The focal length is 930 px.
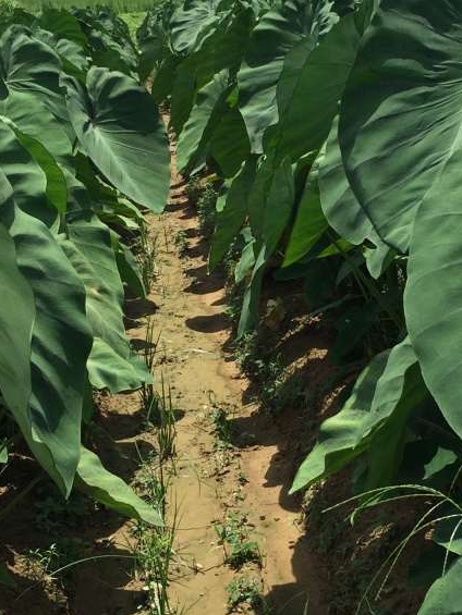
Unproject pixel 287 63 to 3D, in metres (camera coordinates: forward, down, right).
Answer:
(2.93, -0.77, 0.18)

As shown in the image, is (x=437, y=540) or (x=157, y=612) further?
(x=157, y=612)

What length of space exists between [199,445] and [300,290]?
122 centimetres

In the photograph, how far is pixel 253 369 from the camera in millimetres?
3858

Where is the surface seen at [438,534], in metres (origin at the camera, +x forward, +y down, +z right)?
(1.53, 0.38, 0.34)

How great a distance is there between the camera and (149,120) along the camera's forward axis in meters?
4.07

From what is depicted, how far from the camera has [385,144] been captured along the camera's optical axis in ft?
5.93

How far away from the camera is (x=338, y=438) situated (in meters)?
1.96

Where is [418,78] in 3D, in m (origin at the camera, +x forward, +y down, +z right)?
(1.85, -0.46, 0.38)

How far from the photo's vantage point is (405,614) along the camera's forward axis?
2.18 m

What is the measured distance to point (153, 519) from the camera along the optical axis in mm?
2226

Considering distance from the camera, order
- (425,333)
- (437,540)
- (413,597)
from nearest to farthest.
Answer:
(425,333), (437,540), (413,597)

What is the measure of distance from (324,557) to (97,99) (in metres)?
2.34

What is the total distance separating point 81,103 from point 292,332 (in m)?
1.32

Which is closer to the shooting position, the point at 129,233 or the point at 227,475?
the point at 227,475

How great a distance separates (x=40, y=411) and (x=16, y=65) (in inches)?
117

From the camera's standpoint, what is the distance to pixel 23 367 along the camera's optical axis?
122cm

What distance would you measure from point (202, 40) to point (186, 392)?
3206 millimetres

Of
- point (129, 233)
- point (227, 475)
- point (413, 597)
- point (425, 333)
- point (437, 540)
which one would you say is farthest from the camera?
point (129, 233)

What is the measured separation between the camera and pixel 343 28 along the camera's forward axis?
2.46m

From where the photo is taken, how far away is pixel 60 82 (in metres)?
4.01

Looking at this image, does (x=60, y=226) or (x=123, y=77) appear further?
(x=123, y=77)

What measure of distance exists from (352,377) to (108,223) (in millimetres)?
2330
